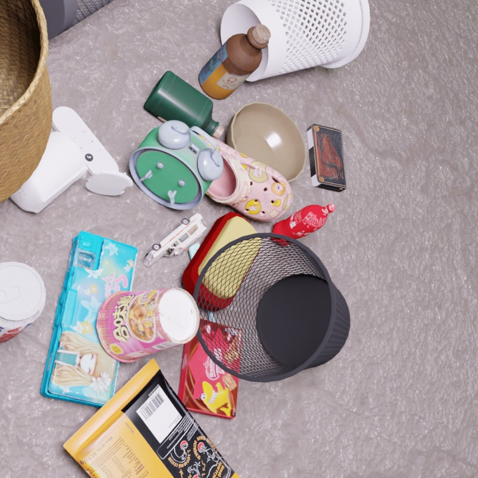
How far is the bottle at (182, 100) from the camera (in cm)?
99.1
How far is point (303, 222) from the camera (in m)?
0.954
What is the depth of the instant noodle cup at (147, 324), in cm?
78.6
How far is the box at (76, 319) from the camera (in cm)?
82.1
